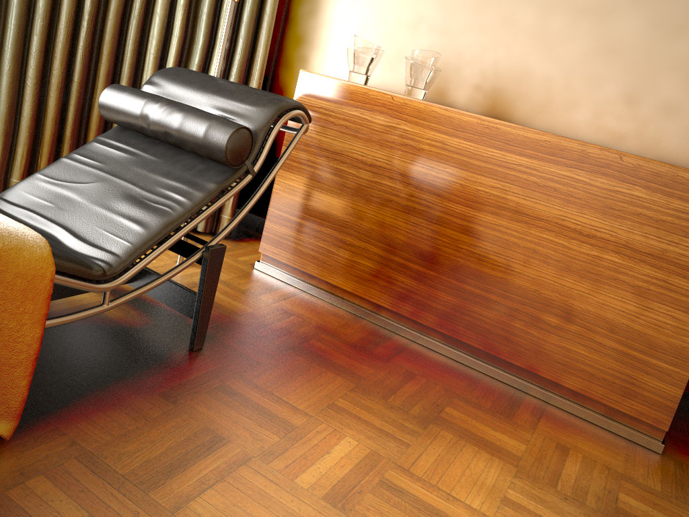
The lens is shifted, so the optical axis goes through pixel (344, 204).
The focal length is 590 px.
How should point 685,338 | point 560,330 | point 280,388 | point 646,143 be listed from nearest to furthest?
1. point 280,388
2. point 685,338
3. point 560,330
4. point 646,143

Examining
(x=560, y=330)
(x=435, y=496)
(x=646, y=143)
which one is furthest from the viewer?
(x=646, y=143)

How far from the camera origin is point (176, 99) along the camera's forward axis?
1.99 meters

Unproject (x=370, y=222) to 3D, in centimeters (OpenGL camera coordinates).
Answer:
(10, -7, -235)

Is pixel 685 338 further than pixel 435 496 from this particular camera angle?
Yes

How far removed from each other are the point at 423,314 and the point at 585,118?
1009mm

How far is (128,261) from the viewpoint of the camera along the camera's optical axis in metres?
1.52

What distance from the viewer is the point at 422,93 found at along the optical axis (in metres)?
2.37

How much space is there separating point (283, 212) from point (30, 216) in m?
1.09

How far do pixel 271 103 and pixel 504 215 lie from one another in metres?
0.90

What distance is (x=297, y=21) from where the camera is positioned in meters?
2.97

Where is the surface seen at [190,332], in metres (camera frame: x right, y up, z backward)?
(-0.50, -0.41, -1.93)

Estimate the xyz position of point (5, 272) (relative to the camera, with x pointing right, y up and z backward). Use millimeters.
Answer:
(-675, -134, -1184)

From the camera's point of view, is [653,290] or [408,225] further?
[408,225]

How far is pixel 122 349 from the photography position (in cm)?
173

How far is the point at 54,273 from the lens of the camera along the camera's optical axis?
4.24ft

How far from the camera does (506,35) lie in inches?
97.9

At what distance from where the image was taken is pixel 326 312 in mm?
2381

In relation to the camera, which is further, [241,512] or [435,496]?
[435,496]

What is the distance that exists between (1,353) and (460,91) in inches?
78.8

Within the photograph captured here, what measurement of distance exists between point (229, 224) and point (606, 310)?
1.26 meters

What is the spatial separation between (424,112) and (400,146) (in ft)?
0.52

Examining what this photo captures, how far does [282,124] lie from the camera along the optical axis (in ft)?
6.17
